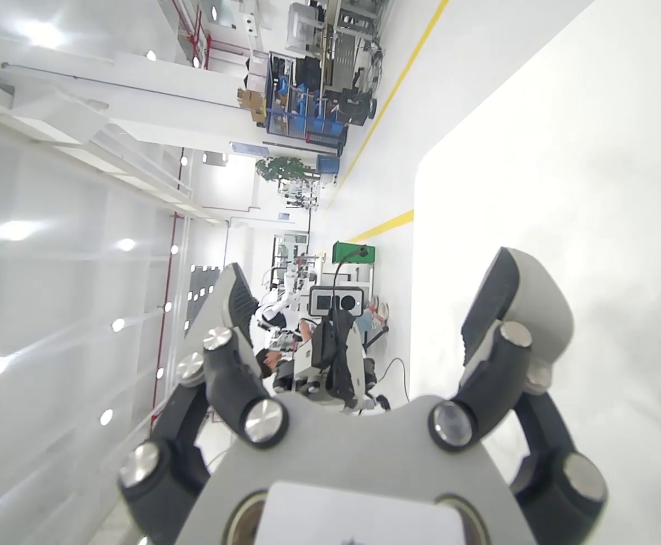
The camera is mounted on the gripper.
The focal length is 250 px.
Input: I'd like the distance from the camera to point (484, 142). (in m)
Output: 0.31
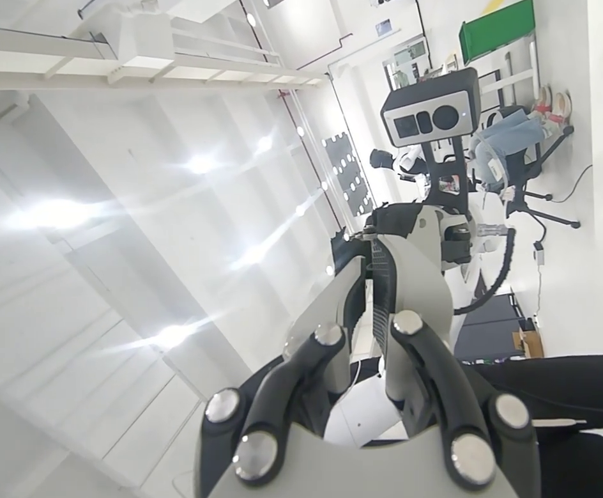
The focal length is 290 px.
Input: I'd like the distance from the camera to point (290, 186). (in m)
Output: 6.70
